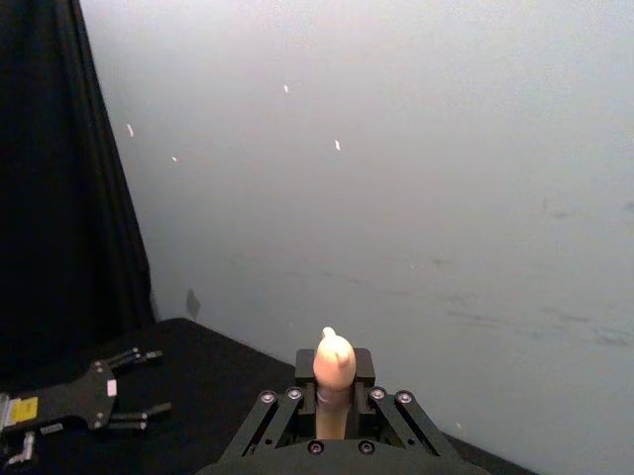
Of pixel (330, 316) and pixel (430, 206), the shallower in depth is pixel (430, 206).
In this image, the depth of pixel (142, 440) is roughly 523 mm.
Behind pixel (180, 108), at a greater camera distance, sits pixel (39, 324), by 164 mm.
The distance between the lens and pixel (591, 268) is 334 mm.
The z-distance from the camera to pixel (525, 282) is 375 mm.
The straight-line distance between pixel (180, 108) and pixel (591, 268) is 677 mm.
